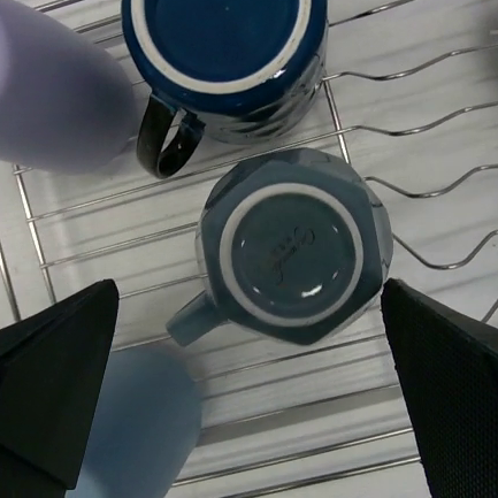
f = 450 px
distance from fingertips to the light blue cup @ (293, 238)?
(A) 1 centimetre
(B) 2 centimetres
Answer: B
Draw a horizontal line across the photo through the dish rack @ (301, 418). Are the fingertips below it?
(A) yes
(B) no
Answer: B
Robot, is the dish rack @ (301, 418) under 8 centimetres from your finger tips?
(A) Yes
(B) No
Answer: B
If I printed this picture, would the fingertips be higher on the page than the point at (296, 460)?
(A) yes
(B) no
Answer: A
